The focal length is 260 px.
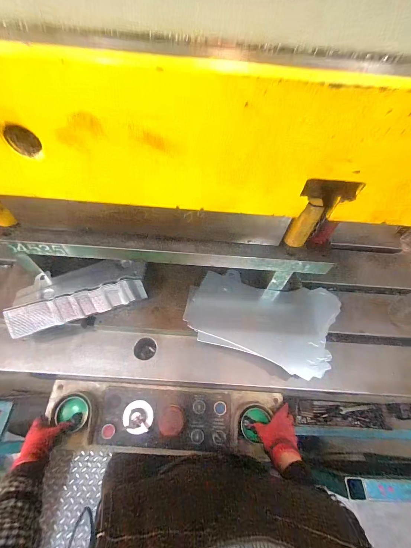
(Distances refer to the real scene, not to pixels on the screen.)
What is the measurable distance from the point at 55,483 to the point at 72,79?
2.872 ft

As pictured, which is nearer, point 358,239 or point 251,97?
point 251,97

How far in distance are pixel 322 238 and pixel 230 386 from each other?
0.39 meters

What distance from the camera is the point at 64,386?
24.63 inches

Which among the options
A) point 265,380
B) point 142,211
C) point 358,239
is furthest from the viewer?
point 358,239

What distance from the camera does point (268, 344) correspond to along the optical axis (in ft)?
1.86

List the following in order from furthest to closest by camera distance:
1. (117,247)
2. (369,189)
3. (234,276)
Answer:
(234,276), (117,247), (369,189)

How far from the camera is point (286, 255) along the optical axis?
0.54m

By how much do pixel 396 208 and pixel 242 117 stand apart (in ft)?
0.46

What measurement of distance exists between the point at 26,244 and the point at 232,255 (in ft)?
1.39

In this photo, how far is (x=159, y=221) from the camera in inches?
19.47

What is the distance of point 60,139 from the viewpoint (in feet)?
0.54

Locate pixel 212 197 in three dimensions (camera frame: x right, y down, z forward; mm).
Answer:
(5, -59, 199)

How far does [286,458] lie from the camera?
1.555 ft

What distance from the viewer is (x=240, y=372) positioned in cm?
59.2

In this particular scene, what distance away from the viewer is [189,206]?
8.20 inches

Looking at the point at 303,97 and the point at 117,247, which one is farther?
the point at 117,247

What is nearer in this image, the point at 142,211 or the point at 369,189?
the point at 369,189

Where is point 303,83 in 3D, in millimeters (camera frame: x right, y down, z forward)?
(49, -96, 129)

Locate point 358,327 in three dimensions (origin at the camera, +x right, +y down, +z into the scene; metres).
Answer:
(0.416, 0.146, 0.697)

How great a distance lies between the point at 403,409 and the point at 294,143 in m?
0.85

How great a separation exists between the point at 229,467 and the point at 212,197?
0.51 metres

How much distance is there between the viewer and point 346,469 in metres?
1.16
